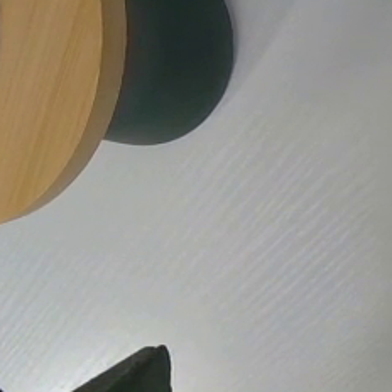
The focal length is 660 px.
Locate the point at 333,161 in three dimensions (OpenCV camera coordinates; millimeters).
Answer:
(63, -16, 301)

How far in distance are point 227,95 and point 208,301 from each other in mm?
103

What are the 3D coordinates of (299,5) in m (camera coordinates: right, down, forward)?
(0.046, -0.082, 0.297)

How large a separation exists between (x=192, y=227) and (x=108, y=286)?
0.201ft

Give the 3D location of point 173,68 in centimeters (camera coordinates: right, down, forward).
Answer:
(-0.8, -5.0, 28.1)

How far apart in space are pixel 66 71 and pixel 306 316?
18.3cm

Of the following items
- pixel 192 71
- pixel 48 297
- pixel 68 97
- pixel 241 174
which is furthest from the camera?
pixel 48 297

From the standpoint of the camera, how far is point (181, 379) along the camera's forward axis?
13.98 inches

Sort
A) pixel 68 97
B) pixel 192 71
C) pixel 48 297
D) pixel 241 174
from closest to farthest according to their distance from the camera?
pixel 68 97
pixel 192 71
pixel 241 174
pixel 48 297

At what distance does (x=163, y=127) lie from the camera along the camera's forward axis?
0.311 meters

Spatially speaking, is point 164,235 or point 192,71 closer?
point 192,71

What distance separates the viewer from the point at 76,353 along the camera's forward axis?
1.250 ft

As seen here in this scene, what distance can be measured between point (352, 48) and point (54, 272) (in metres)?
0.199

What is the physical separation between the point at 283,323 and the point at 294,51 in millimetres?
129

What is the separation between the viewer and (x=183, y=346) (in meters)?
0.351

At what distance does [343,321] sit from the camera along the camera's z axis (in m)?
0.310

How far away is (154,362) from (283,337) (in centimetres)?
19.8

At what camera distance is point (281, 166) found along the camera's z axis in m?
0.312

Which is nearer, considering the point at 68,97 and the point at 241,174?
the point at 68,97

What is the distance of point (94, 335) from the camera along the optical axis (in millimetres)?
374

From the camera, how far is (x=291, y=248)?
1.036 feet

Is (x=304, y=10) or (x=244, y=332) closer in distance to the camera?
(x=304, y=10)

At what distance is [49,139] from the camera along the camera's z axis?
0.188 meters
